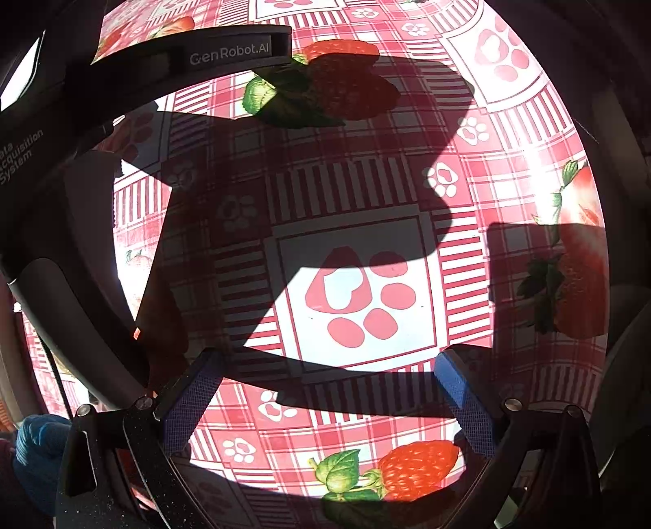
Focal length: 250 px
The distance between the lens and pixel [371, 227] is 11.6 cm.
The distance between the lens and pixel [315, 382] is 11.6 cm.
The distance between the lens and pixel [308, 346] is 11.6 cm.
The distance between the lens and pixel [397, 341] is 11.6 cm.
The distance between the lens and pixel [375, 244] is 11.6 cm.
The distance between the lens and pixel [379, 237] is 11.6 cm.
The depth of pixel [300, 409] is 11.6 cm.
